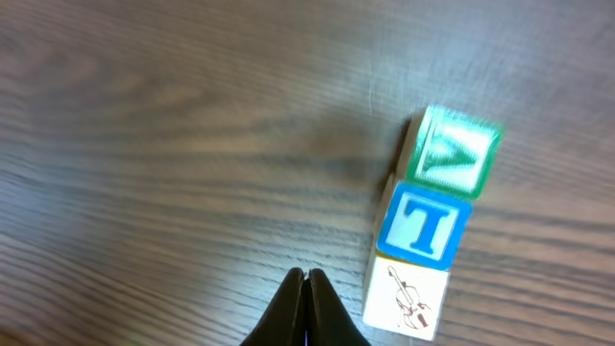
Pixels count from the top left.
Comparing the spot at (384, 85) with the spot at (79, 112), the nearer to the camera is the spot at (384, 85).
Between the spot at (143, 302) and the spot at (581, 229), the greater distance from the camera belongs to the spot at (143, 302).
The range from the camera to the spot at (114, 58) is 17 cm.
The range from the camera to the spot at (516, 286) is 15 cm.
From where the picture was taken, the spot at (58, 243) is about 19 cm away.
